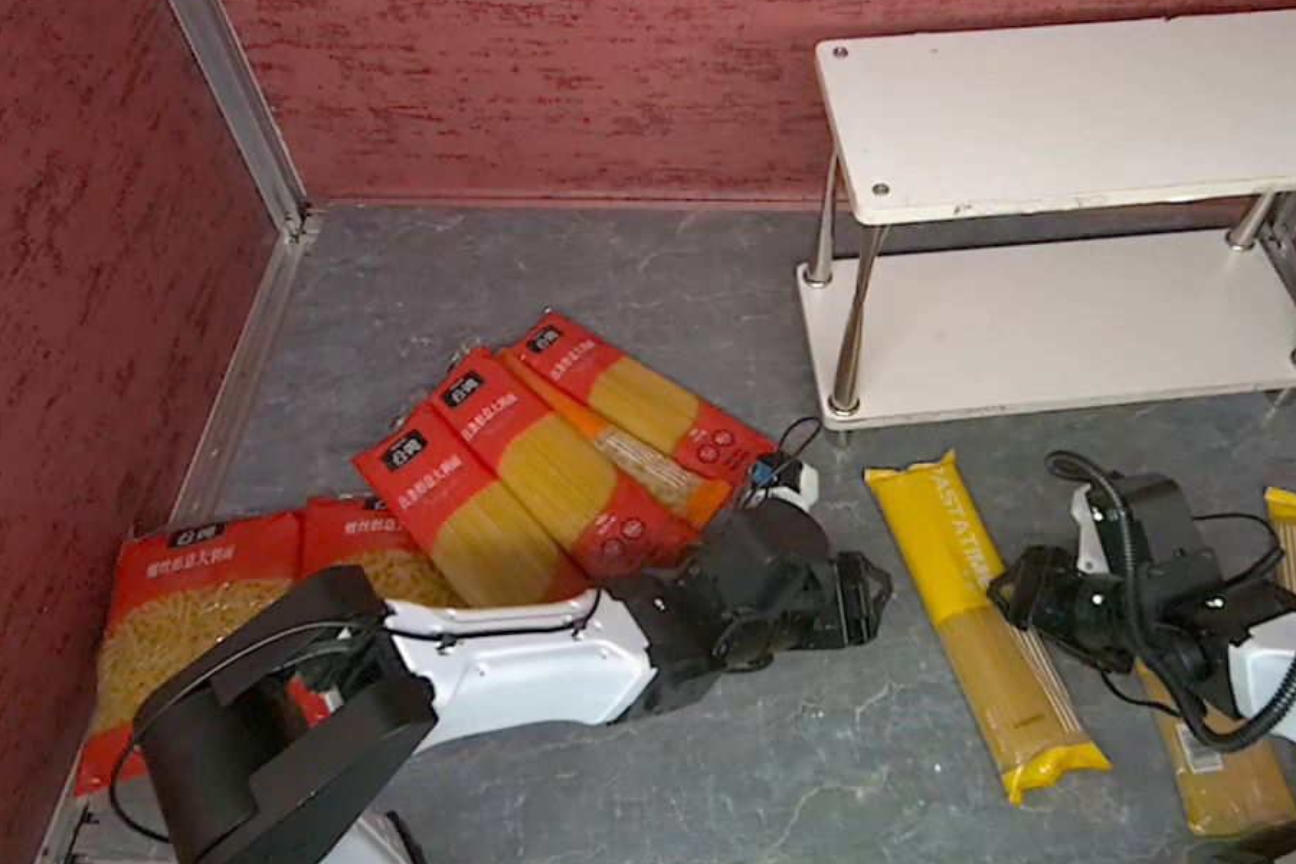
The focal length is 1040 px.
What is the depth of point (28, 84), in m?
0.822
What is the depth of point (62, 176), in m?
0.862
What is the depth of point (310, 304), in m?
1.151
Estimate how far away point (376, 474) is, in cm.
93.5
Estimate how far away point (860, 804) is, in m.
0.823
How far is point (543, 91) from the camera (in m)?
1.136
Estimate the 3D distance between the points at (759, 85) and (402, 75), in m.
0.384
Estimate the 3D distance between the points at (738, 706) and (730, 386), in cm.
32.5
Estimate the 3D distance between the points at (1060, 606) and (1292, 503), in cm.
33.3
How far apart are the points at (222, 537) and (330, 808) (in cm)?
54.1
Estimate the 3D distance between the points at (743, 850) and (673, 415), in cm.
39.2
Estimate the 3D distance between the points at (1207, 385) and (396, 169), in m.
0.916
